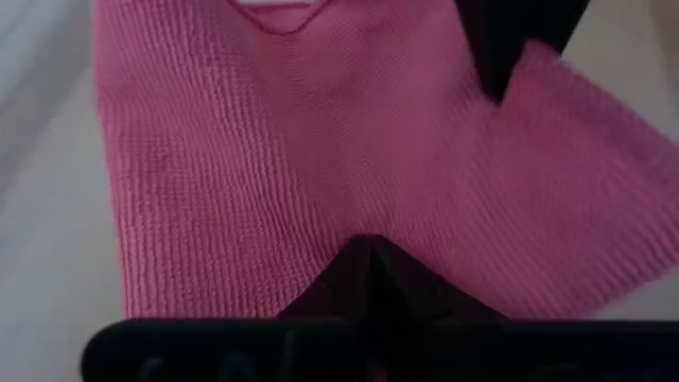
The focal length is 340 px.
Okay, the spot at (302, 339) versus the spot at (151, 115): which one's closer to the camera?
Answer:
the spot at (302, 339)
depth from camera for the spot at (268, 215)
Round it.
Answer:
11 cm
From this vantage point, how far off is the spot at (239, 143)? Round it.
Answer:
11 cm
From where the camera sits, does the spot at (97, 194) lie nearer than the spot at (499, 195)? (Y/N)
Answer:
N
Range to the spot at (486, 262)? Round it.
Answer:
10 cm
How long would a straight line from the spot at (151, 115) to the spot at (499, 195) be? Round it.
Answer:
11 cm
how far between the spot at (302, 339) and the spot at (97, 194)
Round it.
Answer:
13 cm
